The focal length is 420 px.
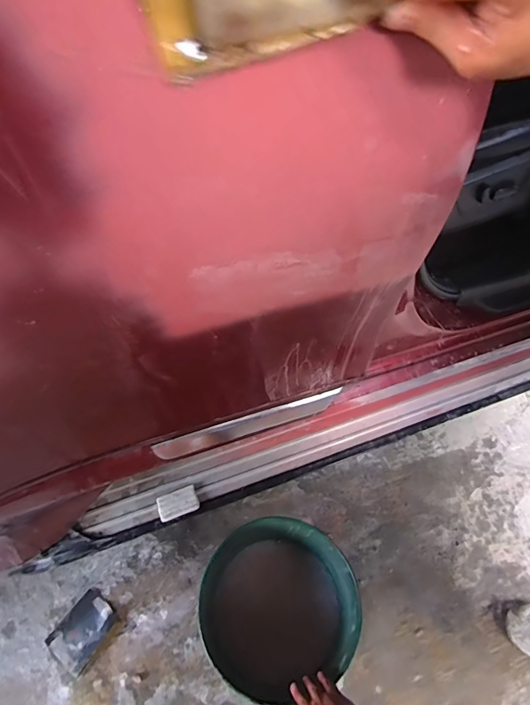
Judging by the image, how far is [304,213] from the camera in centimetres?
37.6

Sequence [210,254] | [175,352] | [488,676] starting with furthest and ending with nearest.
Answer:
[488,676]
[175,352]
[210,254]

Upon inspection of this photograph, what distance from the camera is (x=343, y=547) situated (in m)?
1.134

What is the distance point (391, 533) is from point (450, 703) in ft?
1.212

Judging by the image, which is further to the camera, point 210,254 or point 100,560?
point 100,560

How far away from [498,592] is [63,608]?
43.72 inches

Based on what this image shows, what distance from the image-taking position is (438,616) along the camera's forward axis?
3.455 feet

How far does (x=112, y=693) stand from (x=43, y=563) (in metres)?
0.433

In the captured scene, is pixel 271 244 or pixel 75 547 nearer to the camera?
pixel 271 244

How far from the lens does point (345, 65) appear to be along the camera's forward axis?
0.271 m

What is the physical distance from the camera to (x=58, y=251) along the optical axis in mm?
296

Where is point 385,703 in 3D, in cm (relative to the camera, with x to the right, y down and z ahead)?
(27.5, 80.3, 95.6)

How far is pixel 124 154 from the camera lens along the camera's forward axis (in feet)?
0.886

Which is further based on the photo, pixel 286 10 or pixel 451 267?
pixel 451 267

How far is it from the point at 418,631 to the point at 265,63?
122.2 centimetres

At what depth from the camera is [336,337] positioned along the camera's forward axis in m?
0.551

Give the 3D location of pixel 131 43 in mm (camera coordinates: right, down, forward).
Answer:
(-73, -170, 231)

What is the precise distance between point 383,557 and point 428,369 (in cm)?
57.2

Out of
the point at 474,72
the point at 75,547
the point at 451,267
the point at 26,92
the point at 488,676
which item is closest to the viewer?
the point at 26,92

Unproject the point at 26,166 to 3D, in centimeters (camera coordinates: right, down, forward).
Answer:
(-14.4, -11.2, 25.3)

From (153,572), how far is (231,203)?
1.050 metres

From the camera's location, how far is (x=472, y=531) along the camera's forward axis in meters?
1.176

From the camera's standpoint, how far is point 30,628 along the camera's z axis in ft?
3.319
